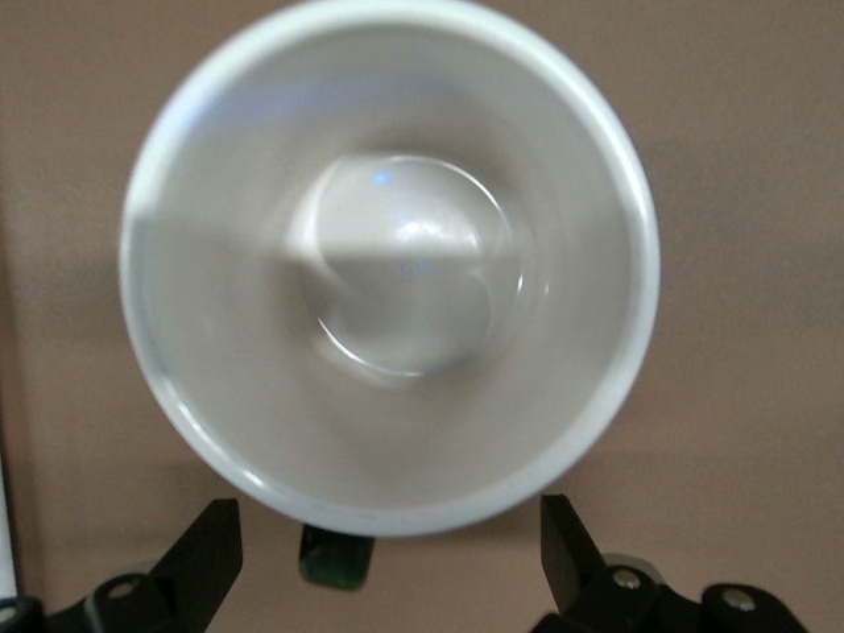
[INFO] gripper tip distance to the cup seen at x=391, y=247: 83 mm
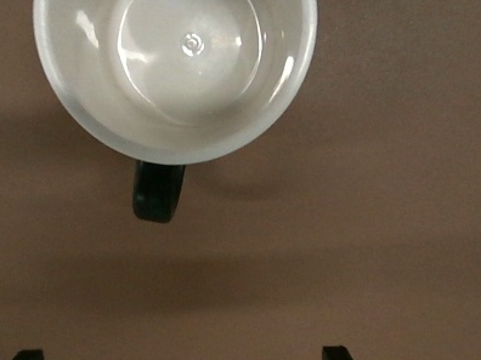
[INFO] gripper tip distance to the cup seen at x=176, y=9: 162 mm
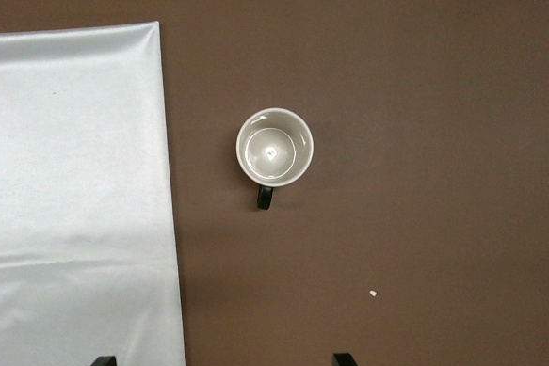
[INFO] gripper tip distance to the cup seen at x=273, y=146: 405 mm
